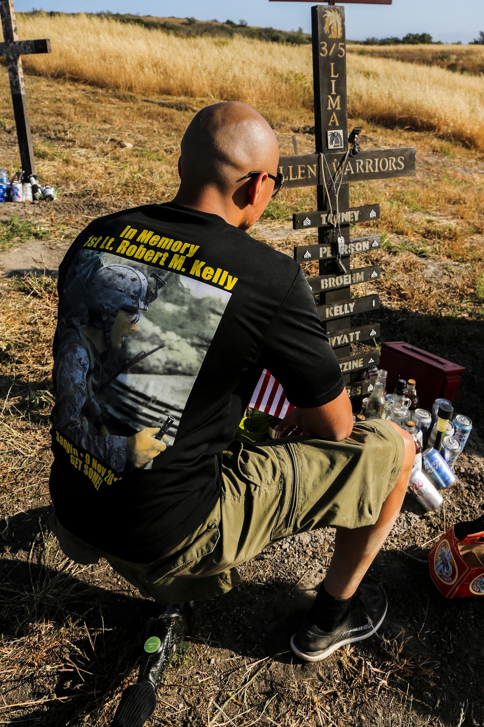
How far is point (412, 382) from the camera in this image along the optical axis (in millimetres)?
3439

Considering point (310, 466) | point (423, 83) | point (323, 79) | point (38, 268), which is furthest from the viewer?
point (423, 83)

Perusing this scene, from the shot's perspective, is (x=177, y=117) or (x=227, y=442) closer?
(x=227, y=442)

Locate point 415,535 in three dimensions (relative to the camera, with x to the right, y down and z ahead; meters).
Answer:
(0.99, 0.99, 3.00)

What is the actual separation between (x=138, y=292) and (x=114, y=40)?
58.5ft

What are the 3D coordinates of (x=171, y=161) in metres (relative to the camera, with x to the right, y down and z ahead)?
(-1.22, -3.49, 9.02)

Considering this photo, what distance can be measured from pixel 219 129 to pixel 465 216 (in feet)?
22.7

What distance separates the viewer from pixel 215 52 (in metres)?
16.8

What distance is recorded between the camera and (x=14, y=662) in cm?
223

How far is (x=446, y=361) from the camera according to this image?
3.70 m

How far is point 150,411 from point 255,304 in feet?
1.45

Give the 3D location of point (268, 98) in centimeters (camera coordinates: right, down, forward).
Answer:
(75, -751, 1484)

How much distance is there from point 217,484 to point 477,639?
163 centimetres

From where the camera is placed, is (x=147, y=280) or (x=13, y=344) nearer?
(x=147, y=280)

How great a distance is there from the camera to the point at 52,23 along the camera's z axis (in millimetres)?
18750

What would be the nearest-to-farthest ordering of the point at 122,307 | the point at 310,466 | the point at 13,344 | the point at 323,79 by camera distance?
1. the point at 122,307
2. the point at 310,466
3. the point at 323,79
4. the point at 13,344

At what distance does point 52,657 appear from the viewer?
2266 mm

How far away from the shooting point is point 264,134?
6.19 ft

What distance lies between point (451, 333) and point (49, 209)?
522 centimetres

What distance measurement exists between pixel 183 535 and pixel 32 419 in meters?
2.35

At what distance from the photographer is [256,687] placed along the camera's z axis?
222 centimetres

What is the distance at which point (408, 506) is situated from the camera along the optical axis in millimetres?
3182

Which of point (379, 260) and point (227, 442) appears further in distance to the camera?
point (379, 260)
